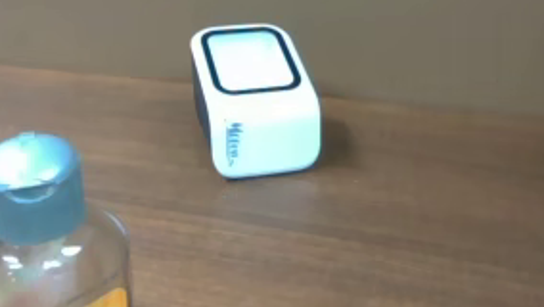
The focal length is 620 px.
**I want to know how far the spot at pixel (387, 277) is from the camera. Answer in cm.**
40.2 centimetres

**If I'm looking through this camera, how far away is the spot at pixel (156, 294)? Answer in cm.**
38.0 centimetres

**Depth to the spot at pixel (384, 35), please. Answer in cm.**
59.9 centimetres

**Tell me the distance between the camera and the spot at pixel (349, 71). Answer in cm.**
62.5 centimetres

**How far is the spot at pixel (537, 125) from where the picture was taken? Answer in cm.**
59.4 centimetres

